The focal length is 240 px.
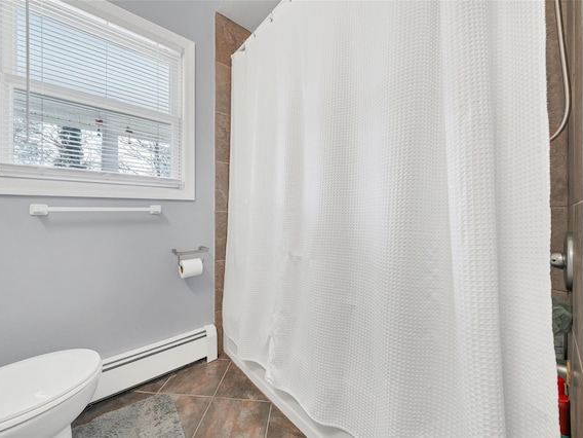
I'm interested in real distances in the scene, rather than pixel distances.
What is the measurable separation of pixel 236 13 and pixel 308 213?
5.09 ft

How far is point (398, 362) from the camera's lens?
0.71 m

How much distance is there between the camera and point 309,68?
3.42 ft

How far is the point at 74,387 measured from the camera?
2.68 ft

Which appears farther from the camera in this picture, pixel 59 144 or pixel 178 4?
pixel 178 4

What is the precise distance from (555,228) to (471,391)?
0.94 meters

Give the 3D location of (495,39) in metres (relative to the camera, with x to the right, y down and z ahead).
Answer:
(0.48, -0.42, 0.59)

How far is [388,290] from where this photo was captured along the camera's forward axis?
2.41ft

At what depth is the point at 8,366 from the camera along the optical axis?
88 centimetres

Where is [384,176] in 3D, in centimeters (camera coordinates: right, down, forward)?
(29, -13, 77)

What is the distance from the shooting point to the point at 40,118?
106 cm

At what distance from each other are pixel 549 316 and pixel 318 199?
68 centimetres

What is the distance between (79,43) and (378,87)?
4.70 ft

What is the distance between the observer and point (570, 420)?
2.41ft

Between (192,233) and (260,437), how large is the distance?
1.09 meters

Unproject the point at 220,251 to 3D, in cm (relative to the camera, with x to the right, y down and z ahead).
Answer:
(-49, 22, 166)

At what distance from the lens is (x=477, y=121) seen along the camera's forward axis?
1.87 ft

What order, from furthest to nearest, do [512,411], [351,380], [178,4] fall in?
[178,4] > [351,380] > [512,411]

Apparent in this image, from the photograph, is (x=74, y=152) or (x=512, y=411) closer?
(x=512, y=411)

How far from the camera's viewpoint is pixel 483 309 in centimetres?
56

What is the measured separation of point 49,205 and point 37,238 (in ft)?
0.50

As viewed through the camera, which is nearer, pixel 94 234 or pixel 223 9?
pixel 94 234

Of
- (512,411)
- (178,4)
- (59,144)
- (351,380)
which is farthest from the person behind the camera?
(178,4)
